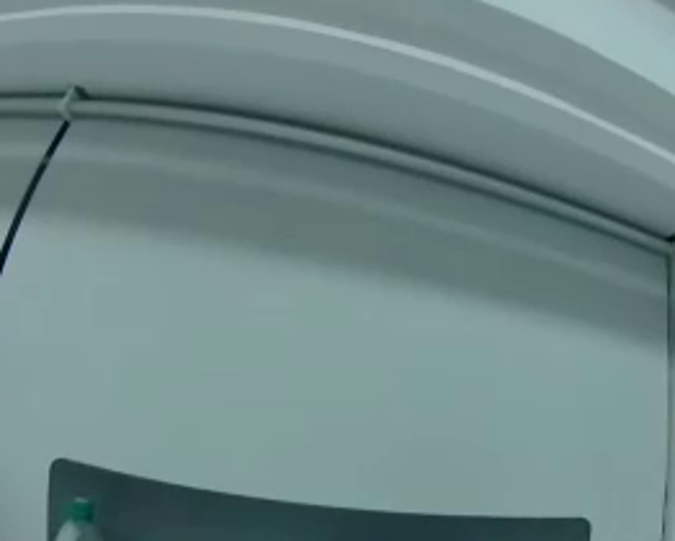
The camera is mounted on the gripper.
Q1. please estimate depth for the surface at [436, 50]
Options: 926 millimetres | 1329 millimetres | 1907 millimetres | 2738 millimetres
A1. 926 millimetres

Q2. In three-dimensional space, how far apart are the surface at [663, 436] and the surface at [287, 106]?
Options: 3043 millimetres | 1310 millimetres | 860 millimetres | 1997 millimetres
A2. 1310 millimetres

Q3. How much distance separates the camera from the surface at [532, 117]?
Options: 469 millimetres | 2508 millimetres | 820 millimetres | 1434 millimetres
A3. 820 millimetres

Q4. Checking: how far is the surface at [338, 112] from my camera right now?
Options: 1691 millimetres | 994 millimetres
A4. 994 millimetres

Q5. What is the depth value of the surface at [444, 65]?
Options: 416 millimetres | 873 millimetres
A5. 873 millimetres

